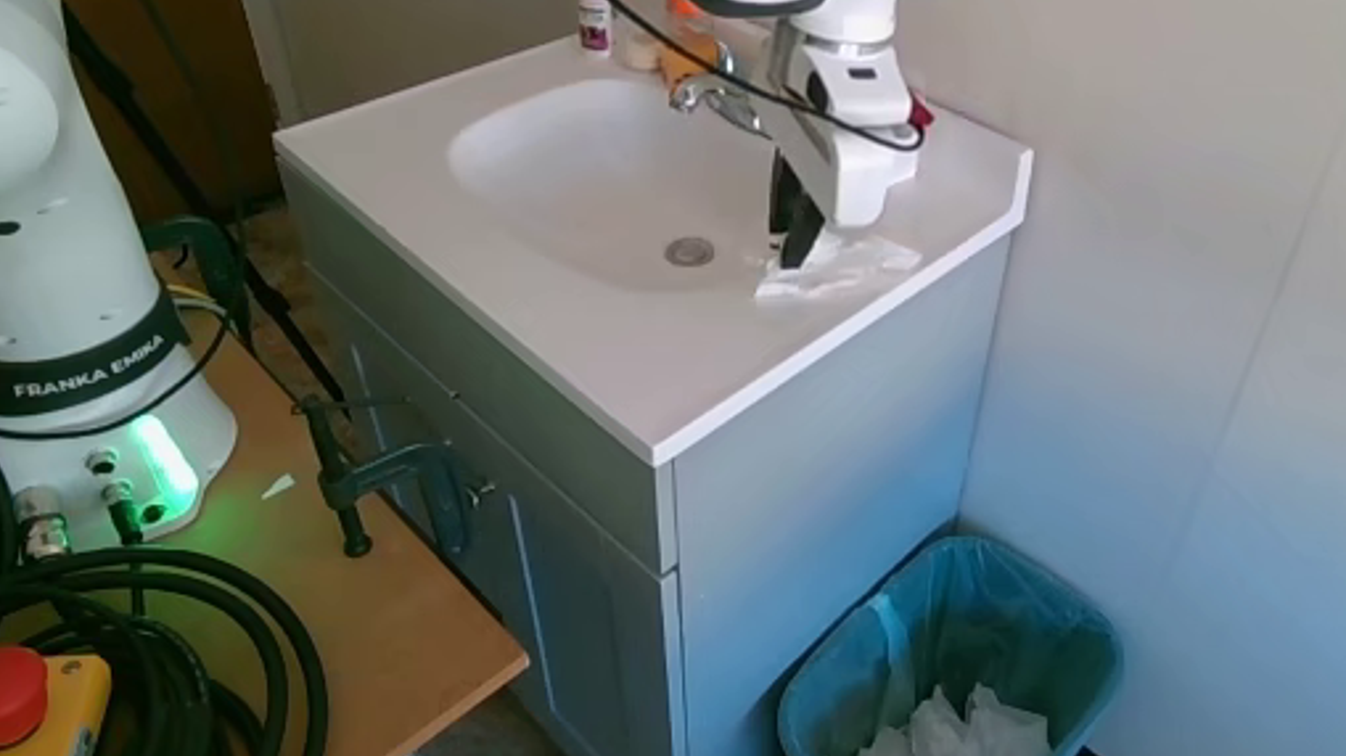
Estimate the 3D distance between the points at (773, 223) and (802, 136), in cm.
11.5
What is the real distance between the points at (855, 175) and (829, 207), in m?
0.03
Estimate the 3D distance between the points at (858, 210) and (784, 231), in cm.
15.5
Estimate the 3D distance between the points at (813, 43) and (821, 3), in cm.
3.6
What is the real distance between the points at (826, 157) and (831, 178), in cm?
2.6
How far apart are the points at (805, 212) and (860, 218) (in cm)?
7.4
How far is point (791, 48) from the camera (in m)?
0.75
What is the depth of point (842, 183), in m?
0.74
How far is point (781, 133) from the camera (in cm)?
84.1
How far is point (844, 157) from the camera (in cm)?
73.4
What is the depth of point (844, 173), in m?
0.74
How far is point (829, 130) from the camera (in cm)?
73.7
